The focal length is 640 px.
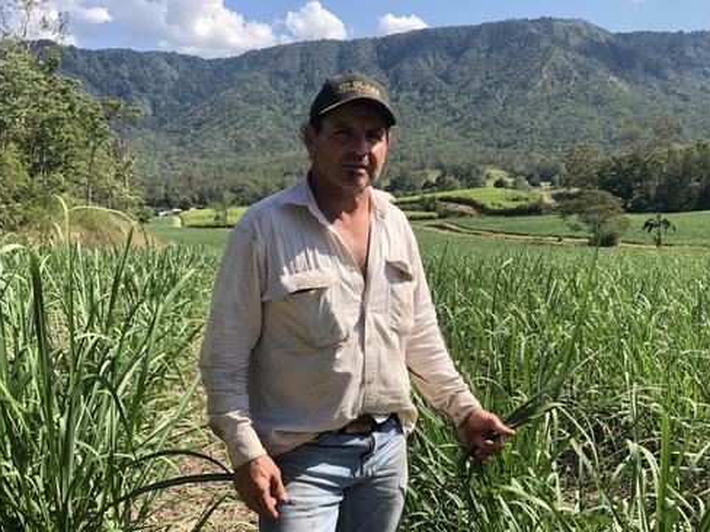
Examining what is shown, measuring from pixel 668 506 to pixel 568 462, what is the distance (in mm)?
1722

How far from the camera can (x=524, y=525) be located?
196 cm

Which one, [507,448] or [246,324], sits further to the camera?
[507,448]

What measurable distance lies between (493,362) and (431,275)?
300cm

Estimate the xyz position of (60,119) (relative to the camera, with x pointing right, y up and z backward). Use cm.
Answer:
(-1263, 626, -2712)

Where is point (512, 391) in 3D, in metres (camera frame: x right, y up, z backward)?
(0.61, -0.49, -2.47)

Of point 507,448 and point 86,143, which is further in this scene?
point 86,143

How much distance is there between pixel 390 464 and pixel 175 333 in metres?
2.87

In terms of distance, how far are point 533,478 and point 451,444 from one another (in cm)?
34

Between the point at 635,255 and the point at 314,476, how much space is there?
18.6m

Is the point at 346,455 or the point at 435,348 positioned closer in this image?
the point at 346,455

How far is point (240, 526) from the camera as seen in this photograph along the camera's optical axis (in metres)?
2.60

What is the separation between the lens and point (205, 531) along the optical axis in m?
2.56

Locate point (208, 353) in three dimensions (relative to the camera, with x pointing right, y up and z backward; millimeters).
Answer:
(-351, -211, -1522)

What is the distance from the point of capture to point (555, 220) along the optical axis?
58.0 metres

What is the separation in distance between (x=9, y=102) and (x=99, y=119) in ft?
27.0

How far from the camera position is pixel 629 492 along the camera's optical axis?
2.82m

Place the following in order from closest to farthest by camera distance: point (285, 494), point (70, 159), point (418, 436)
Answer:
point (285, 494)
point (418, 436)
point (70, 159)

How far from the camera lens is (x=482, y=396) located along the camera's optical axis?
2.53 meters

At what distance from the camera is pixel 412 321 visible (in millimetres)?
1785

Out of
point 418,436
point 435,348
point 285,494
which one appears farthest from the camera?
point 418,436

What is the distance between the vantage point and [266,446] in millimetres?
1568

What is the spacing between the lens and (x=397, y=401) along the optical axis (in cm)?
169
